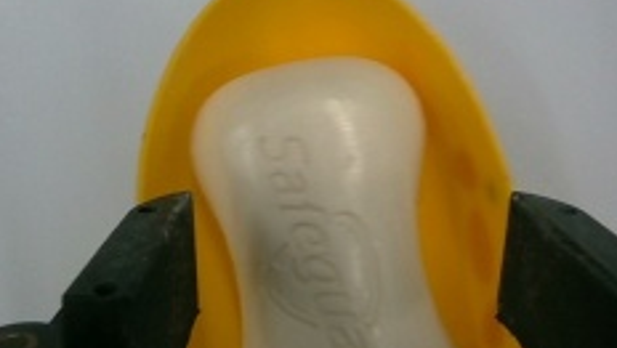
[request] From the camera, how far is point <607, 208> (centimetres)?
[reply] About 16.4 cm
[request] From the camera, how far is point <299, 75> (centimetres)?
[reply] About 11.5 cm
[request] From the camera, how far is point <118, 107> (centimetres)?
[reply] About 17.0 cm
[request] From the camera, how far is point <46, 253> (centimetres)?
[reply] About 16.3 cm
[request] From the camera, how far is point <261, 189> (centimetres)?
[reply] About 11.1 cm
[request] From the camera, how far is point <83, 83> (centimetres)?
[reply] About 17.1 cm
